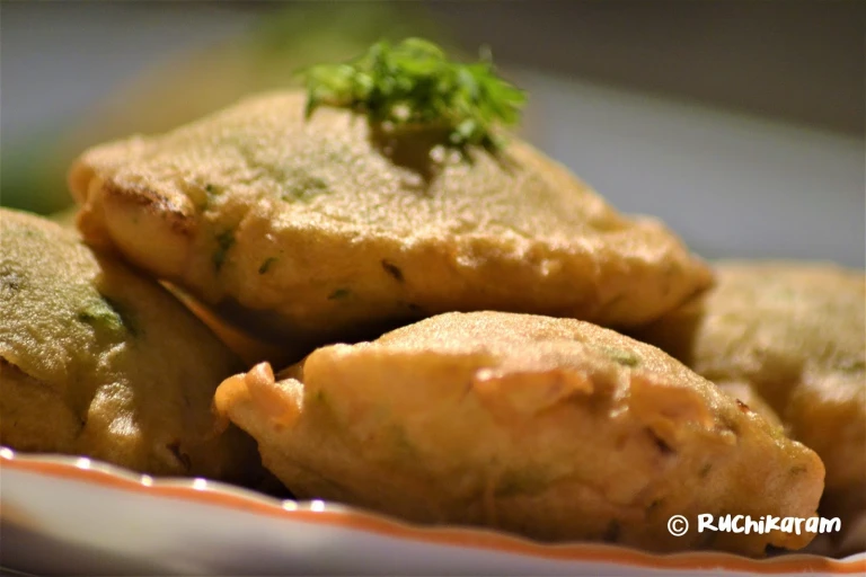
Tell me the distance from the viewpoint to the coriander garnish.
A) 3.5 inches B) 7.0 inches C) 5.0 inches
=> B
Can you tell me whether the coriander garnish or the fried snack seen at column 368, row 227 is the bigger object?
A) the coriander garnish B) the fried snack
=> B
What is the distance between the camera and the fried snack seen at column 368, row 227?
A) 6.0 inches B) 13.0 inches
=> A
